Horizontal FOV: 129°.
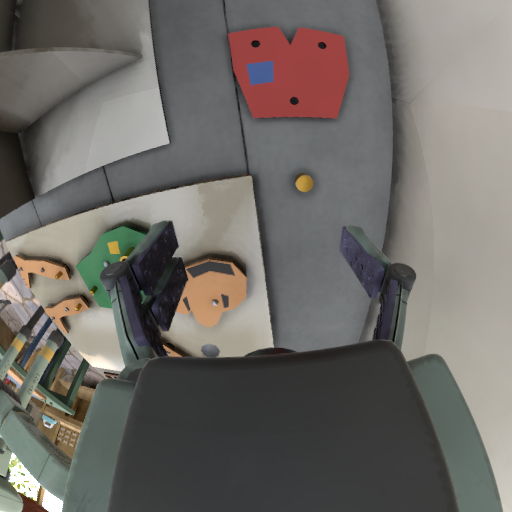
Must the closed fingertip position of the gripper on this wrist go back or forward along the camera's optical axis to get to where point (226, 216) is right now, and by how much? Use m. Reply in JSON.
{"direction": "forward", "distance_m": 0.055}

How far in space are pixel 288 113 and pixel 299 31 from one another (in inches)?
2.89

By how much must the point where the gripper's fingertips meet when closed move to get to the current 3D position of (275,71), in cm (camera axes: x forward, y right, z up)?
(-0.3, 1.2, 13.4)

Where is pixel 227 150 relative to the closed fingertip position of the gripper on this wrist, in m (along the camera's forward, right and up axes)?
(0.034, -0.026, 0.081)

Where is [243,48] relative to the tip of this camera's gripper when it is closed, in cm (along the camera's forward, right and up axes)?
(-1.4, -1.2, 15.1)

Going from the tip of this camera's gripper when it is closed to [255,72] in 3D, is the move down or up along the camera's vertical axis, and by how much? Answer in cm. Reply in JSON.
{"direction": "up", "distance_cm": 13.3}

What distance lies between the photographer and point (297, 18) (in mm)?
105

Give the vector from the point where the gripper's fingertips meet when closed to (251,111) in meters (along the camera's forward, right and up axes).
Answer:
(0.014, -0.006, 0.106)

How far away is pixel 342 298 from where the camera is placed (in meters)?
0.25

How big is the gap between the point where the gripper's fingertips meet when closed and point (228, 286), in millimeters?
91

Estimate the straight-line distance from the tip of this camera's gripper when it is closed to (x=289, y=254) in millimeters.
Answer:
92

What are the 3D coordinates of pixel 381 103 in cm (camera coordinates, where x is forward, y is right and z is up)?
(14.1, 10.6, 12.9)

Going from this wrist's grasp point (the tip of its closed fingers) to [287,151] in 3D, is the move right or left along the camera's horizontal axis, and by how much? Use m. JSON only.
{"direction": "right", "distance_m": 0.022}

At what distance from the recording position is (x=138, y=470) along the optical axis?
0.037ft

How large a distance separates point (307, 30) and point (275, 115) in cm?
8.1

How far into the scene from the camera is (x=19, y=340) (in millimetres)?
473

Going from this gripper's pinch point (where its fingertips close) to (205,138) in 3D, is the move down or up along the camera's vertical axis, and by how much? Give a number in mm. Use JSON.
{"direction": "up", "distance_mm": 91}

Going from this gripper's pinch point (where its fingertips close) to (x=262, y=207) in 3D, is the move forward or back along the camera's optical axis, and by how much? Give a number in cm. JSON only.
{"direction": "forward", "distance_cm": 6.1}

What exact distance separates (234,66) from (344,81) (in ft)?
0.28

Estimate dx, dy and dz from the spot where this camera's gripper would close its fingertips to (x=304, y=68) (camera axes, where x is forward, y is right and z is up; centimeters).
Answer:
(-0.5, 3.4, 13.8)
